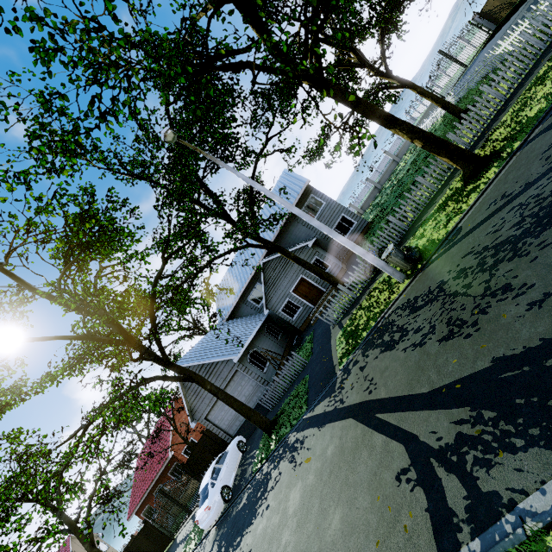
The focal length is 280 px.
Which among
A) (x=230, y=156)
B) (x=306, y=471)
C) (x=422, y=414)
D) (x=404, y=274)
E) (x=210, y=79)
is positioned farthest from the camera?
(x=230, y=156)

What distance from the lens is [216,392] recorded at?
13531mm

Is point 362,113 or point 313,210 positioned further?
point 313,210

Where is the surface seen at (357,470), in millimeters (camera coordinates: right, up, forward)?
(1732, -4132, 5863)

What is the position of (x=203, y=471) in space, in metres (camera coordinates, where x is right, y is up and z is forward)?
(-5.00, -13.42, 18.95)

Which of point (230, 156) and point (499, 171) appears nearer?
point (499, 171)

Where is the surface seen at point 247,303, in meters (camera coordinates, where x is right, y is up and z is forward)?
(-2.62, -2.54, 25.84)

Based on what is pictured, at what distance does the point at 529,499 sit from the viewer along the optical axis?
2961 millimetres

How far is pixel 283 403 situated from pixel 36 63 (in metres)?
15.2

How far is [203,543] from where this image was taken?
1320cm

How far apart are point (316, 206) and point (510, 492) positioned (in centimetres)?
2134

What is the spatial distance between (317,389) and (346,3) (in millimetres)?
12414

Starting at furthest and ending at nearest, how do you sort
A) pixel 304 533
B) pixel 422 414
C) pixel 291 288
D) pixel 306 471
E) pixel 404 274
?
pixel 291 288, pixel 404 274, pixel 306 471, pixel 304 533, pixel 422 414

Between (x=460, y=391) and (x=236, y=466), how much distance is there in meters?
14.1

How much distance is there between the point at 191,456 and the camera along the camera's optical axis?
19391 millimetres

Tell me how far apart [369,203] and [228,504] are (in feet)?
100

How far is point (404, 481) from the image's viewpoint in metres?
4.56

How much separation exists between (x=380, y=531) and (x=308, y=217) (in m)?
8.15

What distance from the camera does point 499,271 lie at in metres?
5.49

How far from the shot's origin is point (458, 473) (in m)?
3.82

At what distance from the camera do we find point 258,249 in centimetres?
2509

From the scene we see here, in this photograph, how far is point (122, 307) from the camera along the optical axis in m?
12.2

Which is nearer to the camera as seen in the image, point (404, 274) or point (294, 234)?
point (404, 274)
